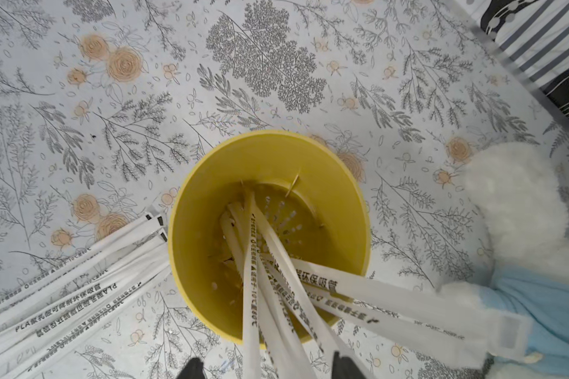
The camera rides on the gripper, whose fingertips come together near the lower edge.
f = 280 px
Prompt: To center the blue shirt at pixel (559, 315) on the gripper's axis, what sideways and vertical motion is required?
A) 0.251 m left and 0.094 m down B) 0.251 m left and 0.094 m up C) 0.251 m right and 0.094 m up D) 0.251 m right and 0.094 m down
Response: D

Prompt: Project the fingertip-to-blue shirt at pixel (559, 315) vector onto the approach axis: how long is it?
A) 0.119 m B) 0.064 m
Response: A

